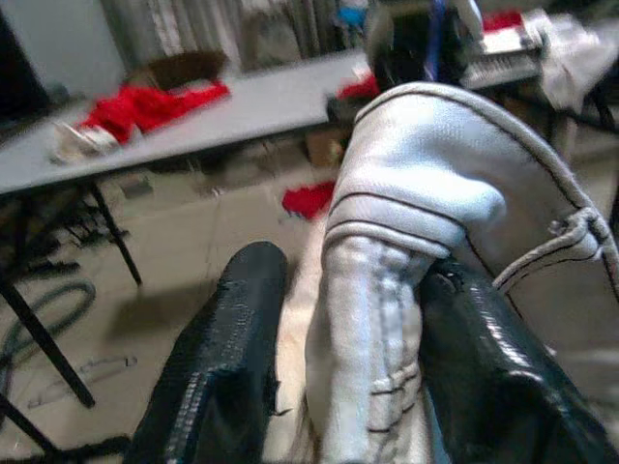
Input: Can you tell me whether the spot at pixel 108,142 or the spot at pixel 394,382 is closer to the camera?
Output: spot at pixel 394,382
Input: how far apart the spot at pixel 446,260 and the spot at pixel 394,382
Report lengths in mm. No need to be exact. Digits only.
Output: 29
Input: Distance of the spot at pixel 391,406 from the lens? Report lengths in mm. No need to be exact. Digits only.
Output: 76
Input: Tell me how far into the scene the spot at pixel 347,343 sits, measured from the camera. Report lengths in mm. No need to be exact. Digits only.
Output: 75
